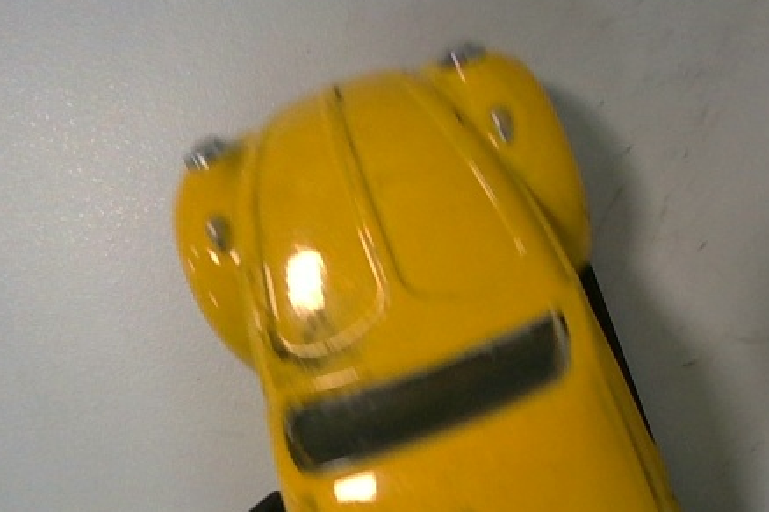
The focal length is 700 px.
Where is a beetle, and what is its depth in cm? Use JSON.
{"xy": [448, 444], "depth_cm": 7.5}
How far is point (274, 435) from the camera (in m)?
0.079
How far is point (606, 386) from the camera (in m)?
0.076
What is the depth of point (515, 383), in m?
0.075
